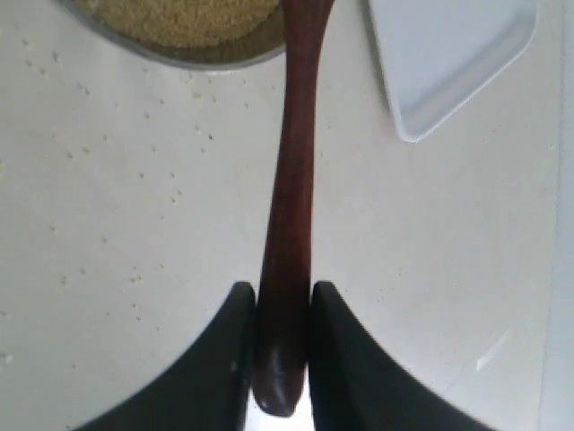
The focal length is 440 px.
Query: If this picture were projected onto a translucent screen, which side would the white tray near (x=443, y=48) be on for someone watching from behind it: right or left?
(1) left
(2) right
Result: (1)
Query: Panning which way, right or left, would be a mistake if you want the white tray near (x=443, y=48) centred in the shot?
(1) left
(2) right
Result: (1)
